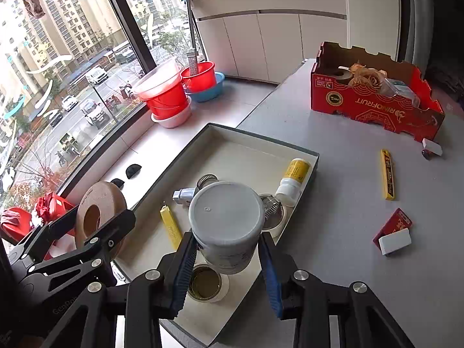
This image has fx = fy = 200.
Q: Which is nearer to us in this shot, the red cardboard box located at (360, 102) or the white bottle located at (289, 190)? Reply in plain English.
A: Of the two, the red cardboard box located at (360, 102) and the white bottle located at (289, 190), the one nearest the camera is the white bottle.
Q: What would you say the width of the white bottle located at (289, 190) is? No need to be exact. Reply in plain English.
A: The breadth of the white bottle located at (289, 190) is about 27 millimetres.
